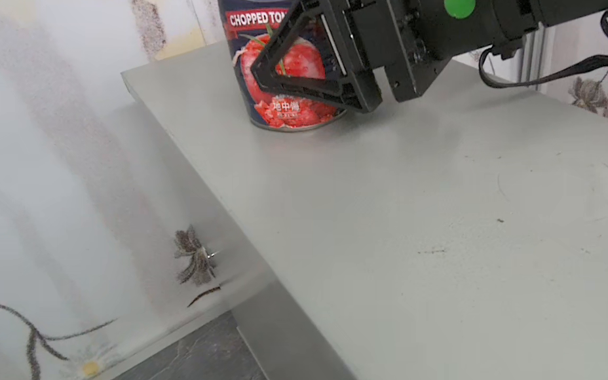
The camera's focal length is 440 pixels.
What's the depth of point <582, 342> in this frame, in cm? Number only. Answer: 13.2
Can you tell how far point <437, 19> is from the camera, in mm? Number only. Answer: 212
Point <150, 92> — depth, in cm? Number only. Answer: 37.7
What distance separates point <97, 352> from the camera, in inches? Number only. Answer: 25.4
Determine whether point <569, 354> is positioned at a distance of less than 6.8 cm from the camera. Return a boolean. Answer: False
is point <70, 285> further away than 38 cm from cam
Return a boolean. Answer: True
